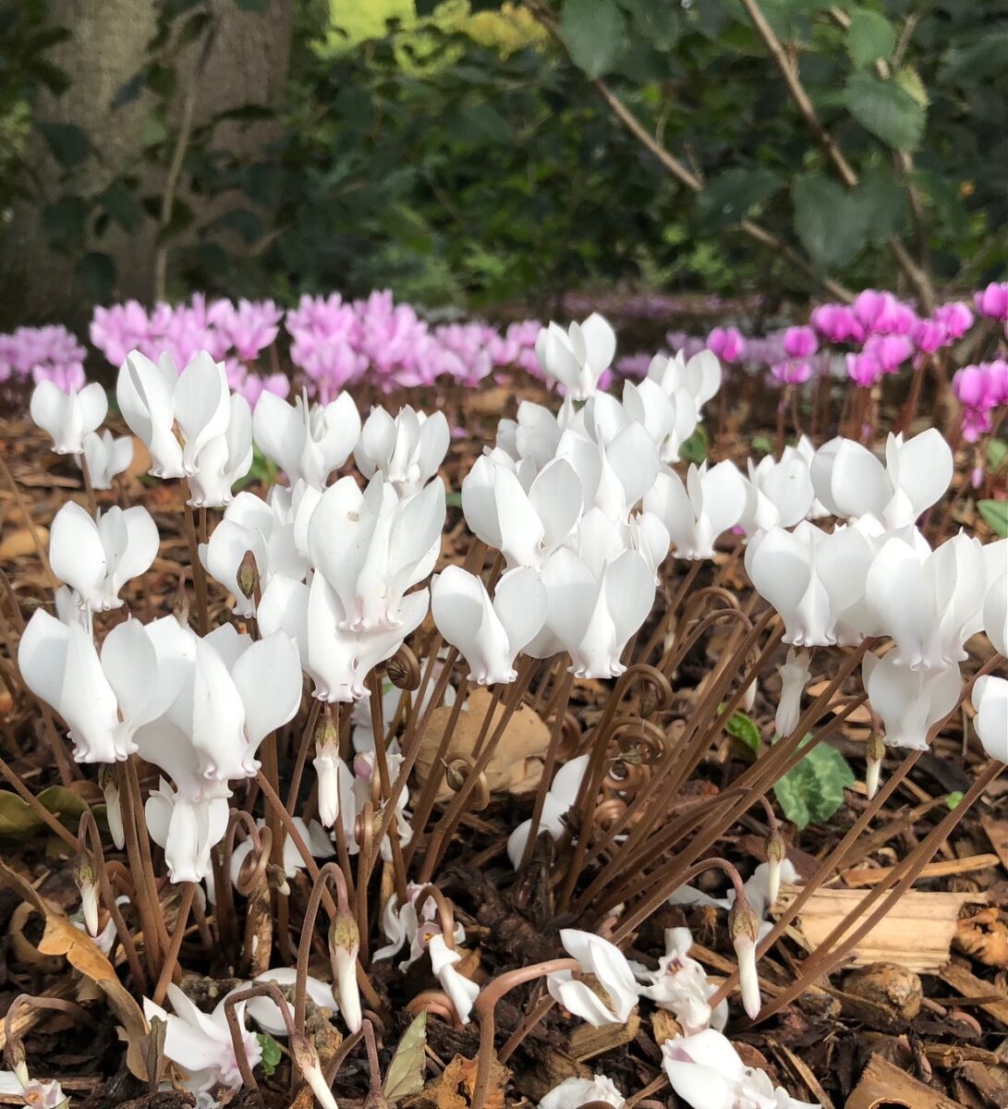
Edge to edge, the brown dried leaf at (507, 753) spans 0.03 m.
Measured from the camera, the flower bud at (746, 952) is 0.29 m away.
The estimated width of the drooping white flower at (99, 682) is 0.03 m.
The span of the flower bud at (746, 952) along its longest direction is 0.02 m.
